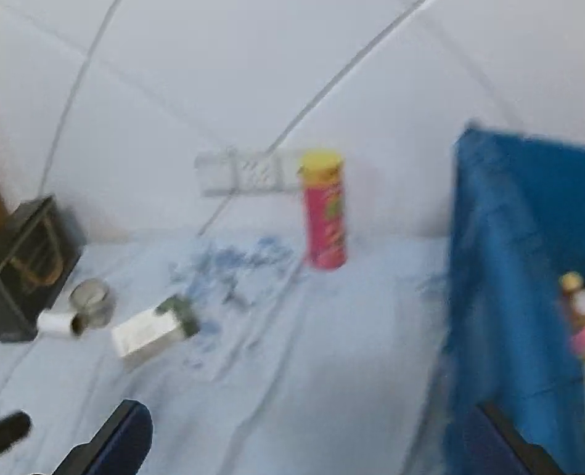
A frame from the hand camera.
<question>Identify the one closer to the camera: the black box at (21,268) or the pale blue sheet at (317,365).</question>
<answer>pale blue sheet</answer>
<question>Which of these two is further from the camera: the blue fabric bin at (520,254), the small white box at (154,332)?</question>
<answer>small white box</answer>
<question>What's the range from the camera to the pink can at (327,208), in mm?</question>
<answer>617</answer>
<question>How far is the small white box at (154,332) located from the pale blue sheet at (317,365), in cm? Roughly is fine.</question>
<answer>27</answer>
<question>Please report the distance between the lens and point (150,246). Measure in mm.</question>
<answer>833</answer>
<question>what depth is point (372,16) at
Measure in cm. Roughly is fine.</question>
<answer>54</answer>
